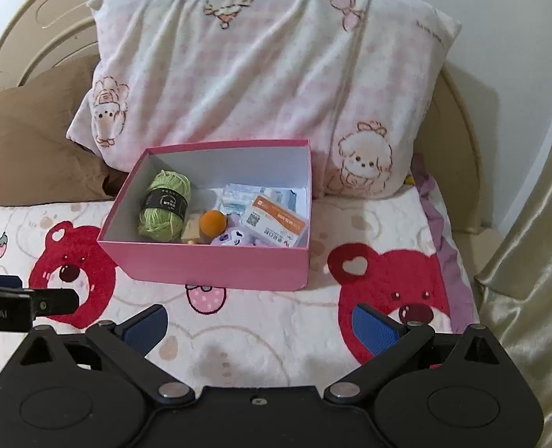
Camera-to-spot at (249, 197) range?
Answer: 17.8 in
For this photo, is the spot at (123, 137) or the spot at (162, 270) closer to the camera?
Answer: the spot at (162, 270)
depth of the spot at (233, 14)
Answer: 14.3 in
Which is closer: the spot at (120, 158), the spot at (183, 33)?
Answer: the spot at (183, 33)
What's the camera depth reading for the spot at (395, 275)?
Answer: 15.2 in
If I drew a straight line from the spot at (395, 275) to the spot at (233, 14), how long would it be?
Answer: 18.3 in
